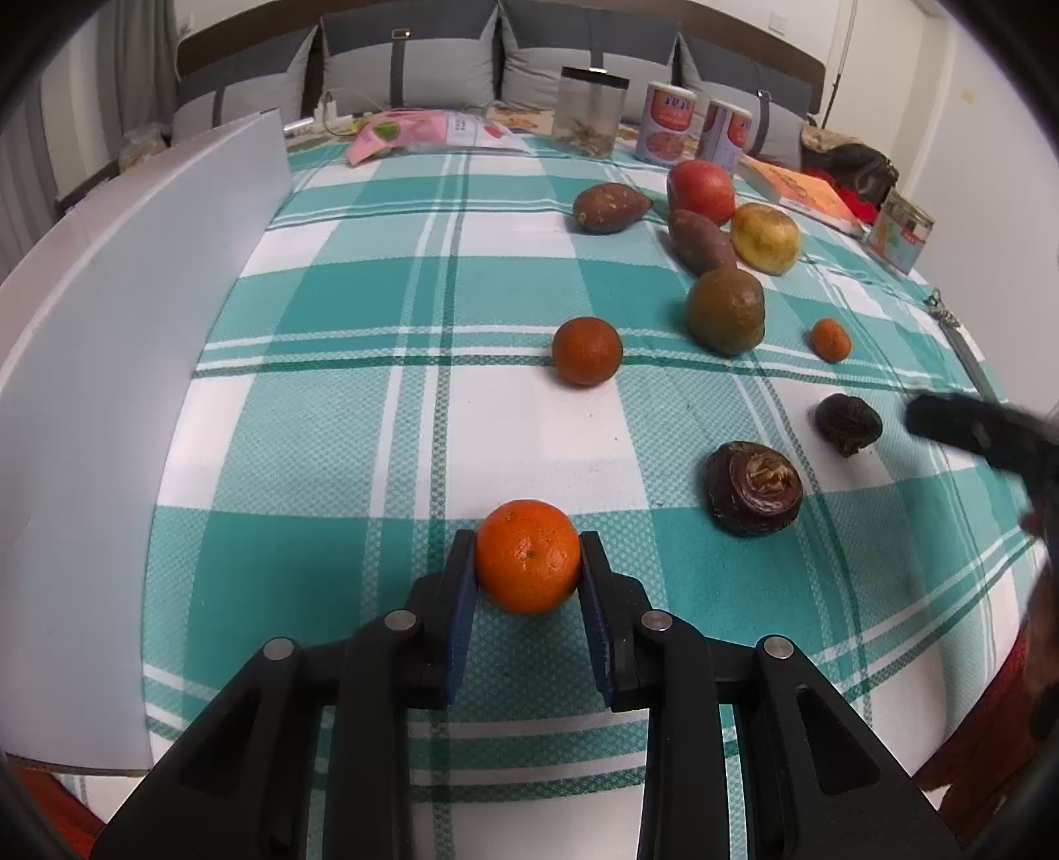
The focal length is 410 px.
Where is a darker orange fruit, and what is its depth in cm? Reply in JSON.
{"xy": [586, 351], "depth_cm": 16.9}
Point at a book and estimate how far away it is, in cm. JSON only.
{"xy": [805, 196], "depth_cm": 43.4}
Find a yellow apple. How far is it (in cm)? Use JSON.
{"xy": [765, 237], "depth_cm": 25.5}
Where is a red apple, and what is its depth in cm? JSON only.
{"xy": [702, 190], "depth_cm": 27.0}
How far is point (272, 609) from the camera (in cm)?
11.5
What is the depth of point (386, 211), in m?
0.284
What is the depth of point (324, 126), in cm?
78.3
